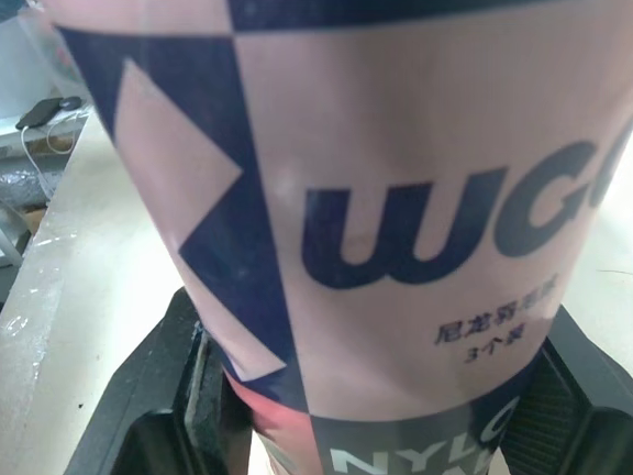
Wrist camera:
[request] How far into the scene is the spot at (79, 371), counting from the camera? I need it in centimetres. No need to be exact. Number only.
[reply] 17
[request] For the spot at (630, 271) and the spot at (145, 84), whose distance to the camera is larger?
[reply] spot at (630, 271)
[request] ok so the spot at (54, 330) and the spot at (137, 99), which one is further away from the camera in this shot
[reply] spot at (54, 330)
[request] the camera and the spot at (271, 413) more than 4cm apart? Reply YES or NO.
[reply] YES
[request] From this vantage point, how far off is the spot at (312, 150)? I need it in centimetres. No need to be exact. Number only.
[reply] 4
